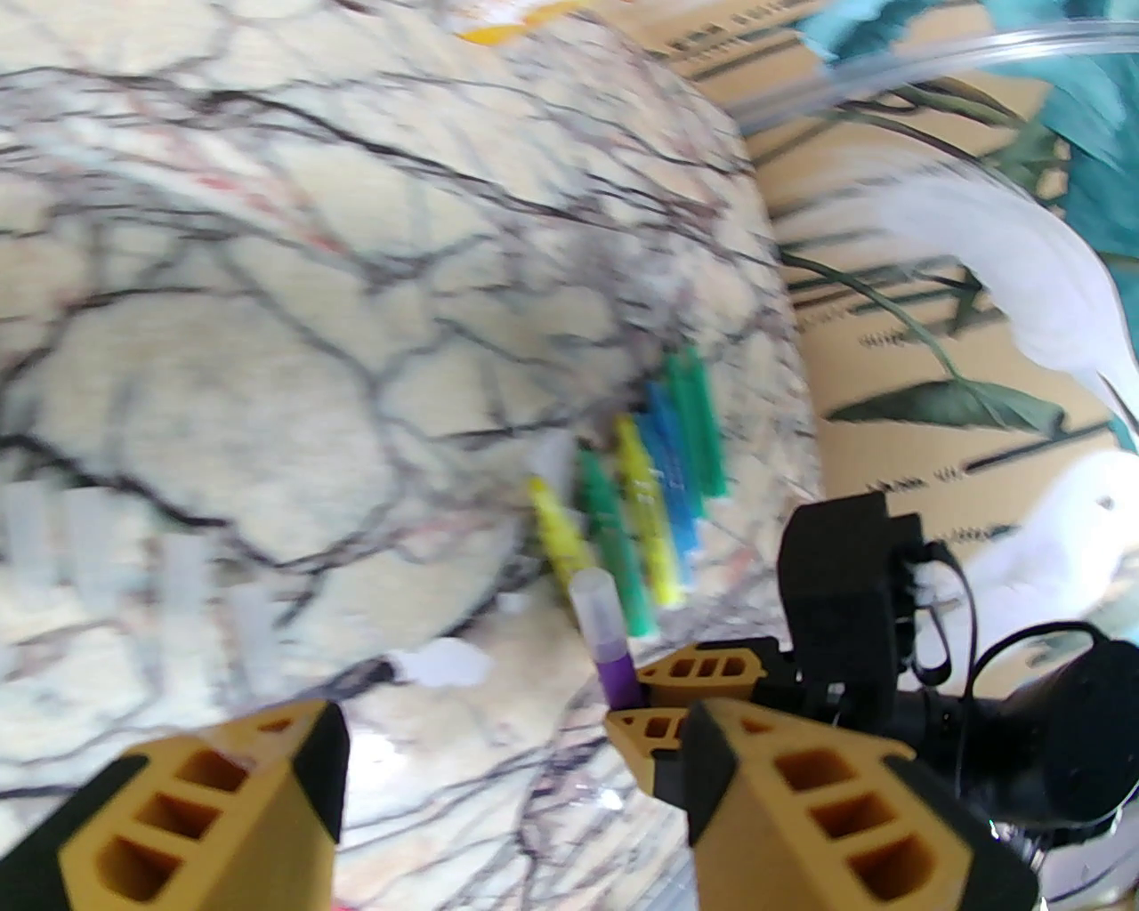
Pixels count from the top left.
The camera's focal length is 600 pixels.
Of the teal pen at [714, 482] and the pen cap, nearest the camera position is the pen cap.
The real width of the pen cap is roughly 0.015 m.
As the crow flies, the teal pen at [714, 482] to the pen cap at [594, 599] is 0.238 m.
